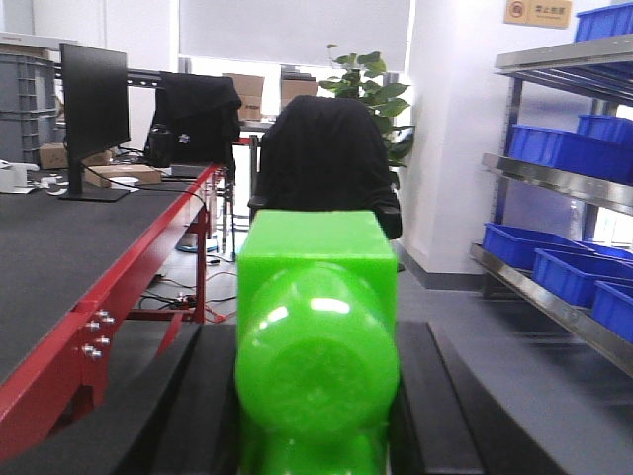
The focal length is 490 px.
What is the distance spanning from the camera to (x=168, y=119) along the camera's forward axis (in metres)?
2.36

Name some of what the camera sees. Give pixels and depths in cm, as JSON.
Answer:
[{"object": "monitor", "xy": [94, 104], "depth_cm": 149.1}, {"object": "conveyor", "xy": [49, 248], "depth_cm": 109.3}, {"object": "bright green block", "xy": [316, 287], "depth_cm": 8.8}]

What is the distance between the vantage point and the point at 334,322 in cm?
8.2

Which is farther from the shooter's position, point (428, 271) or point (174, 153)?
point (428, 271)

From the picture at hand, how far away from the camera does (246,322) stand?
90 millimetres

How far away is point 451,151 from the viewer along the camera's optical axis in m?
2.87

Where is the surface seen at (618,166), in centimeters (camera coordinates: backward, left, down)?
(-222.6, -142.9, -22.1)

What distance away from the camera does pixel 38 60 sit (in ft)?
6.68

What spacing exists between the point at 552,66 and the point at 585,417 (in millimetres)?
1482

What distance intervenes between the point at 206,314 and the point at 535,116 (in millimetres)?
2145

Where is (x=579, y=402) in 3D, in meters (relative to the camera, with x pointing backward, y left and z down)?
(-2.013, -1.132, 0.765)

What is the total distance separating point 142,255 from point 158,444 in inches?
42.71

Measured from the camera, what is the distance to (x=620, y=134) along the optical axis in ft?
7.86

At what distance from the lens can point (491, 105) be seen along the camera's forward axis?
2.81 m

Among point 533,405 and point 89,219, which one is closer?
point 89,219

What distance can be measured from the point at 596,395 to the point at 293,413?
243.9cm

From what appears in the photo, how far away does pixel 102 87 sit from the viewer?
1.55m

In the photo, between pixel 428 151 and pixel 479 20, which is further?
pixel 428 151
